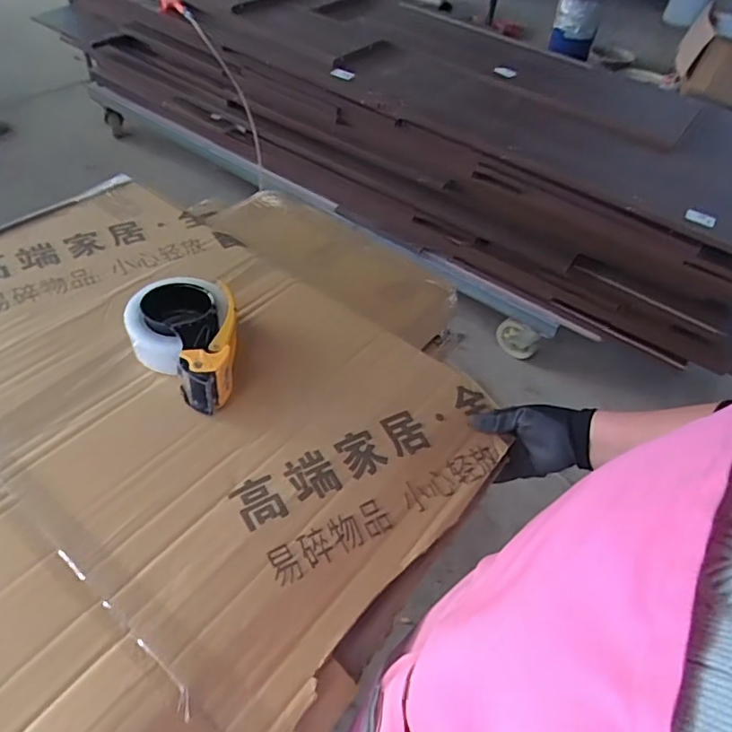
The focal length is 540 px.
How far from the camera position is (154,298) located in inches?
25.13

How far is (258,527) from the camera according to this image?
1.662ft

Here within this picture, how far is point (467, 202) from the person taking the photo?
1.566 meters

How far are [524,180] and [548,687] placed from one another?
1434 millimetres

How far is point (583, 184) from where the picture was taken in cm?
141.6

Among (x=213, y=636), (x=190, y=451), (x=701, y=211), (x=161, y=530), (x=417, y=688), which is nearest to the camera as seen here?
(x=417, y=688)

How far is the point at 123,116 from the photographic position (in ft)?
7.347

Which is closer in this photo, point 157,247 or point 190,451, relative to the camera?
point 190,451

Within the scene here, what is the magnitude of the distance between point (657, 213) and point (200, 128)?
148.8 cm

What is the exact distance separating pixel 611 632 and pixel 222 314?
50.2 cm

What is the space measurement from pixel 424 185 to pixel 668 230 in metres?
0.683

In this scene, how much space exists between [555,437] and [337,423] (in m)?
0.239

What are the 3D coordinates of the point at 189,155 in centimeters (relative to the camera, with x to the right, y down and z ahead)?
(-74.0, -88.3, 228.2)

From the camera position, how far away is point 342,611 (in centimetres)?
48.0

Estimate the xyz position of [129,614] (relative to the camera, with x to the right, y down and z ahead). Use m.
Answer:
(-0.195, 0.205, 0.449)

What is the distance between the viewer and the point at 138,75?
195.0 centimetres

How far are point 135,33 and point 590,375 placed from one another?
191.4 cm

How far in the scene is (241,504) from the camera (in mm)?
521

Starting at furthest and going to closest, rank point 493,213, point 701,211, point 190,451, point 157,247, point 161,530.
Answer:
point 493,213 → point 701,211 → point 157,247 → point 190,451 → point 161,530

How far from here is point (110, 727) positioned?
400 mm

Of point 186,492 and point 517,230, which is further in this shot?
point 517,230

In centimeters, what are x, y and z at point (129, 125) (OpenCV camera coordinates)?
(-98.9, -100.8, 227.4)

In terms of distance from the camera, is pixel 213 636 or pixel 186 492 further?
pixel 186 492
